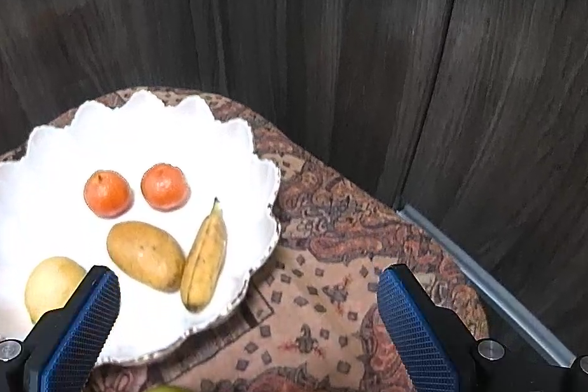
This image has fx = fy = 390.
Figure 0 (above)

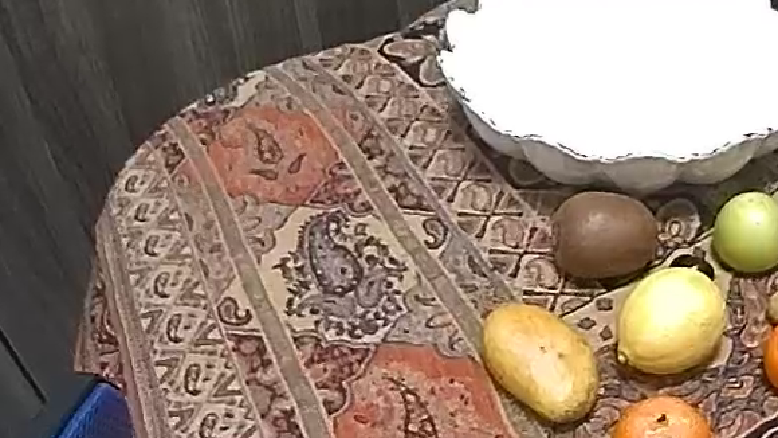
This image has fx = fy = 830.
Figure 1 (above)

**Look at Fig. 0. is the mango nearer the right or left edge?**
left

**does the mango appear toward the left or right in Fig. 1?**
right

